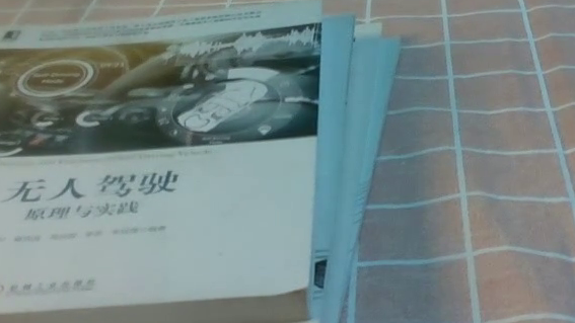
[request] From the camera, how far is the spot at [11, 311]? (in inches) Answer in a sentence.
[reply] Measured from the camera, the spot at [11, 311] is 11.1 in away.
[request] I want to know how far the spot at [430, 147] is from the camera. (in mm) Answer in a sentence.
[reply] The range from the camera to the spot at [430, 147] is 429 mm.
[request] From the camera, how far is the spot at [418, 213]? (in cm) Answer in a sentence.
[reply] The z-distance from the camera to the spot at [418, 213] is 38.5 cm.
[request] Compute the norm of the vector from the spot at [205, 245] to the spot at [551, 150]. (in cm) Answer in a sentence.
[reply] As the crow flies, the spot at [205, 245] to the spot at [551, 150] is 19.2 cm.
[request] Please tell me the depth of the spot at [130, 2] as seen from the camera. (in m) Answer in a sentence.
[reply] The spot at [130, 2] appears at a camera distance of 0.632 m.
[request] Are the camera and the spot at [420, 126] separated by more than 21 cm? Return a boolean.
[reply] true
